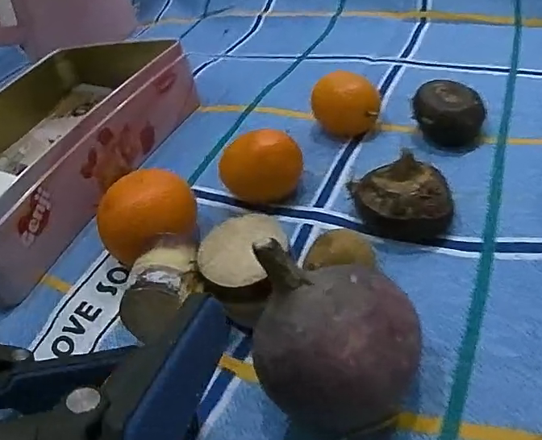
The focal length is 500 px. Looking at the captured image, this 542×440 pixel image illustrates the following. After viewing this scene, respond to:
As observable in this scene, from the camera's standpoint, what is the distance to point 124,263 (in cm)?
21.8

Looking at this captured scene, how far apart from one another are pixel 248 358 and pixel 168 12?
1.509 feet

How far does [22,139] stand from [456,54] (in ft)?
1.125

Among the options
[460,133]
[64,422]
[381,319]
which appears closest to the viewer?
[64,422]

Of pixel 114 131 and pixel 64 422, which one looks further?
pixel 114 131

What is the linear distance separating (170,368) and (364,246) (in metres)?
0.101

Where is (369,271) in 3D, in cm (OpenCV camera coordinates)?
(2.8, 1.5, 14.1)

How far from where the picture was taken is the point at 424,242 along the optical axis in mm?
194

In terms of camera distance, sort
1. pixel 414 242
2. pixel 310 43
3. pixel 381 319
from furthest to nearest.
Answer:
pixel 310 43 → pixel 414 242 → pixel 381 319

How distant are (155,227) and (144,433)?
13.4 cm

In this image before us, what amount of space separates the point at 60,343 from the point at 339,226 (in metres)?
0.134

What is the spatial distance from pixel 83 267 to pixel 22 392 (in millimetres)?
95

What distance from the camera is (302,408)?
0.128 m

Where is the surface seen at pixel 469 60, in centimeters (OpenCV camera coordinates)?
(13.2, -10.7, 30.1)

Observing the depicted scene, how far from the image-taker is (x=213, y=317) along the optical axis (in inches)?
4.39

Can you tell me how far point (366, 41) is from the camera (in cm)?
35.5

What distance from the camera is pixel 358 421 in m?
0.127

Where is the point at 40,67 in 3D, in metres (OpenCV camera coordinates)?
(-0.199, -0.118, 0.369)

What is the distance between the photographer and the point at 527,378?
0.137 metres

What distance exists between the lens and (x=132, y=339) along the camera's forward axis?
19.3cm

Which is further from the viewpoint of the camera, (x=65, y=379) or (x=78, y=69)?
(x=78, y=69)

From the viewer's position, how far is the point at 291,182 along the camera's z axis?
0.744ft

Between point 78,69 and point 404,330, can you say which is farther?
point 78,69
